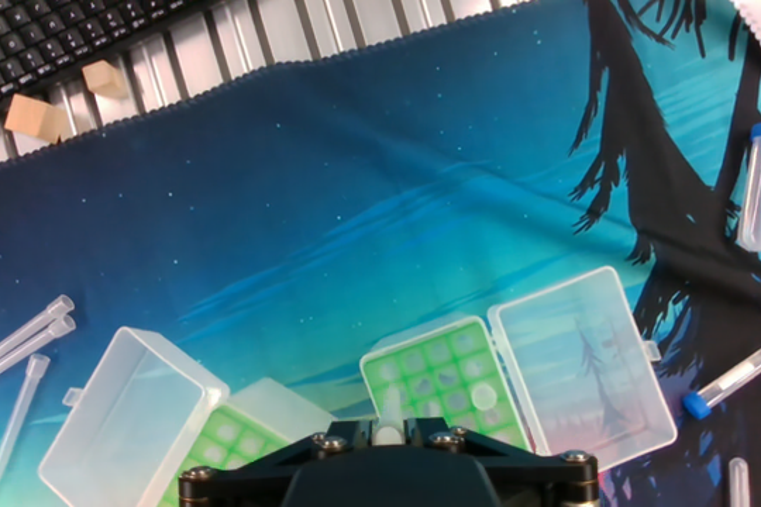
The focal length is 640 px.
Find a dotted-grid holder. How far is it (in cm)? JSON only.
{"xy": [440, 368], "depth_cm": 41.7}
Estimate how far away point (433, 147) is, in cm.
55.0
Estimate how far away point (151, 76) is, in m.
0.56
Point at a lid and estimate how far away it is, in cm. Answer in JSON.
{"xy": [568, 342], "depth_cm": 54.4}
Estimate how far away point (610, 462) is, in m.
0.54
